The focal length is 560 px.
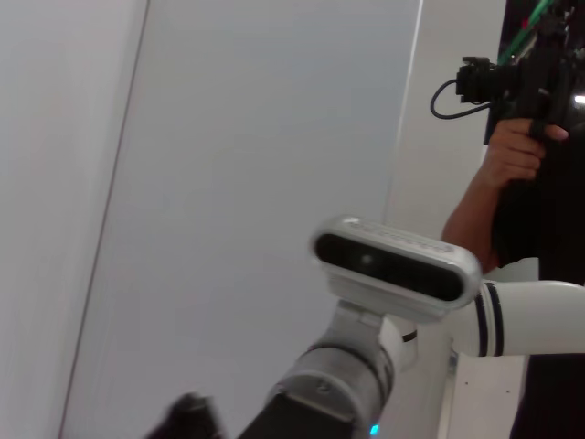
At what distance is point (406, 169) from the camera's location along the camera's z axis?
1.79 metres

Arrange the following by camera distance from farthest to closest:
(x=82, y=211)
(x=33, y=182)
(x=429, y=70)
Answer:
(x=429, y=70), (x=82, y=211), (x=33, y=182)

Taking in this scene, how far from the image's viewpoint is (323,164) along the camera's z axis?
768 millimetres

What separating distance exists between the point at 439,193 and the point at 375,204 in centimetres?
108.6

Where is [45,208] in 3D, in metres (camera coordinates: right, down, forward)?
(-0.278, -0.015, 0.648)

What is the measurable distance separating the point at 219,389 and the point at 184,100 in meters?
0.41

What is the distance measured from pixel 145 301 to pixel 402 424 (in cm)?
112.2

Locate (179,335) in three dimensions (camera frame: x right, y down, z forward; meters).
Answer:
(-0.146, 0.155, 0.763)

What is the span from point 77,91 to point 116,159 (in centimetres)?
13.9

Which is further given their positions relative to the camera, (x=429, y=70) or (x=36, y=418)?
(x=429, y=70)

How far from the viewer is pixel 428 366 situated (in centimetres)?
165.4

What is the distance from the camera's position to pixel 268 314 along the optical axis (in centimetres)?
75.4

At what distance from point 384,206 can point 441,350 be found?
1.04 meters

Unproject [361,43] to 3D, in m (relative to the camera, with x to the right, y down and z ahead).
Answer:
(0.105, -0.249, 0.781)

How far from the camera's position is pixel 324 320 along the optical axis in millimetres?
746

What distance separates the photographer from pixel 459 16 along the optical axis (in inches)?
70.90

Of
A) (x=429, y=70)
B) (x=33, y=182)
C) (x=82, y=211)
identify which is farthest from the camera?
(x=429, y=70)

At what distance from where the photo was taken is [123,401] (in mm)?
760

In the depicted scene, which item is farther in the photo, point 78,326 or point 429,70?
point 429,70

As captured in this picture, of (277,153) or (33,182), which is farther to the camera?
(277,153)

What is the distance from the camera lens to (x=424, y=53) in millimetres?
1804

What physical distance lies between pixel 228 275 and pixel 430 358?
3.536ft

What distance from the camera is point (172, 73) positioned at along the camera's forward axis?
31.56 inches
